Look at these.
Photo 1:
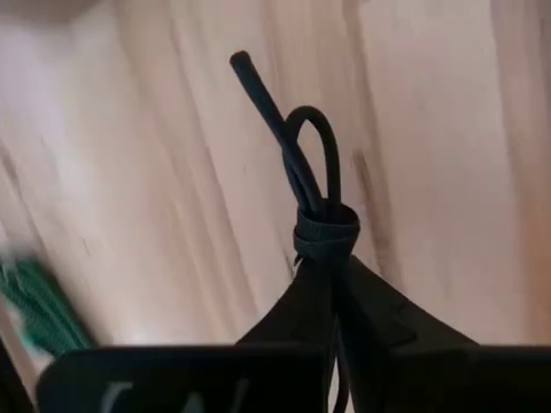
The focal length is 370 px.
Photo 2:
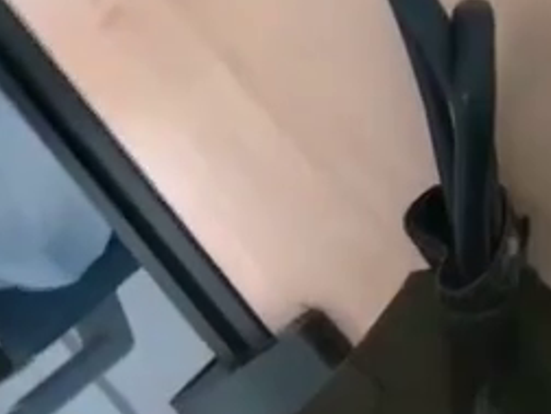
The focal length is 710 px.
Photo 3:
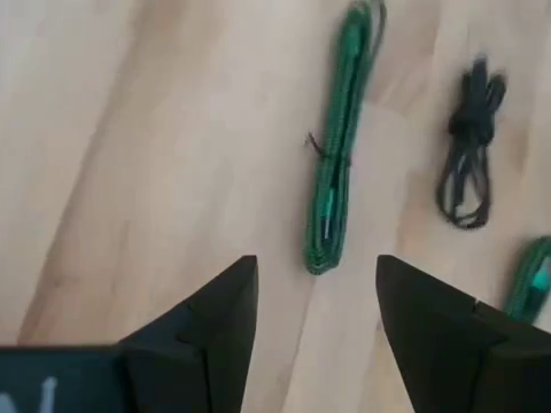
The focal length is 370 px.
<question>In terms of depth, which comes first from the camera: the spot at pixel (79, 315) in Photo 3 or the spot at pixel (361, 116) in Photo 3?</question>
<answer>The spot at pixel (79, 315) in Photo 3.</answer>
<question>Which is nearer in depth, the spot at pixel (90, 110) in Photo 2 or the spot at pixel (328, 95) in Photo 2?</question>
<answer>The spot at pixel (328, 95) in Photo 2.</answer>
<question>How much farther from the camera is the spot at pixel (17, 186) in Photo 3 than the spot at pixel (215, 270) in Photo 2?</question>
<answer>3.5 centimetres.</answer>
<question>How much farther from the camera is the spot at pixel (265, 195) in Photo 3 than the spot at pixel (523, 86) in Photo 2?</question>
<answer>12.5 centimetres.</answer>
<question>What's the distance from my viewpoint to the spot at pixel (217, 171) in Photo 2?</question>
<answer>Approximately 13.6 centimetres.</answer>
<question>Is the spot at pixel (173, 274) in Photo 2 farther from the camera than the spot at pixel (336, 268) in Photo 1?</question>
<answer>Yes.</answer>
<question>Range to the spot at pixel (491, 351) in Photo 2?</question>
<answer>Approximately 8.8 centimetres.</answer>
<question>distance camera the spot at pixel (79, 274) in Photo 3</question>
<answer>Approximately 18.8 centimetres.</answer>
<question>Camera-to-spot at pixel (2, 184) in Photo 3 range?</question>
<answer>Approximately 18.4 centimetres.</answer>
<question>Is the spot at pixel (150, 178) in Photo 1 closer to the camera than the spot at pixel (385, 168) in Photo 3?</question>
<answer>Yes.</answer>
